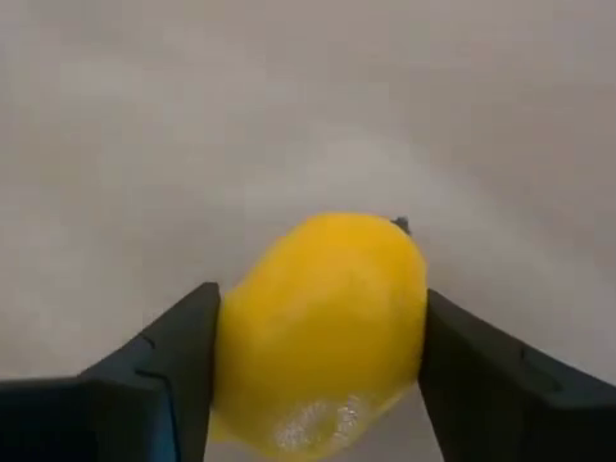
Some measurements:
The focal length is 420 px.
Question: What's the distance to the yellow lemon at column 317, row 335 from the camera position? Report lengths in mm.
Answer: Approximately 84 mm.

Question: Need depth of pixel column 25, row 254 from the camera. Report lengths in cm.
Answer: Approximately 15.0 cm.

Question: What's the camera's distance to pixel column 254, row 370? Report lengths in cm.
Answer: Approximately 8.3 cm.

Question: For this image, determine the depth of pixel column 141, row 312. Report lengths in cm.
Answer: Approximately 14.4 cm.

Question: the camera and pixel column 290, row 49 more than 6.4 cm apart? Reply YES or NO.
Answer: YES.

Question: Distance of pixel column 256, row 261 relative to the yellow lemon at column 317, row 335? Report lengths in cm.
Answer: Approximately 6.2 cm.

